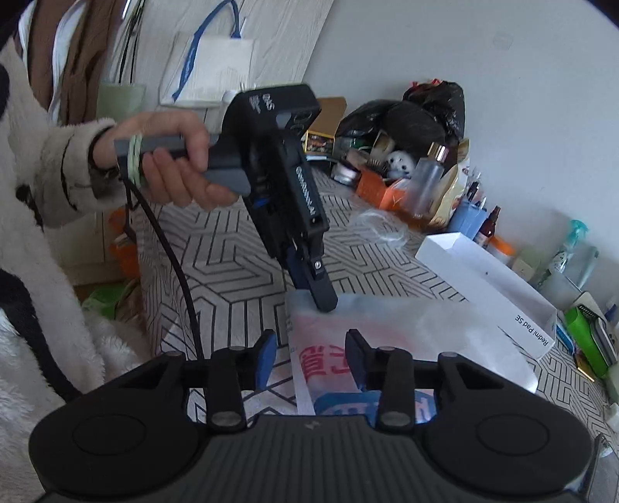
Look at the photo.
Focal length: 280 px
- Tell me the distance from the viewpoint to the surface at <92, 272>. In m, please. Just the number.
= 0.91
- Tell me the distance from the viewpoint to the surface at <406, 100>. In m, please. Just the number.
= 0.69
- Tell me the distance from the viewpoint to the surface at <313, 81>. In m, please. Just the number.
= 1.04
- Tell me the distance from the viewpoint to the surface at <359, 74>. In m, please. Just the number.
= 0.86
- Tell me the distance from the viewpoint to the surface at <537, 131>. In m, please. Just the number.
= 0.49
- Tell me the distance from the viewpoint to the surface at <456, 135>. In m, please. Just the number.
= 0.61
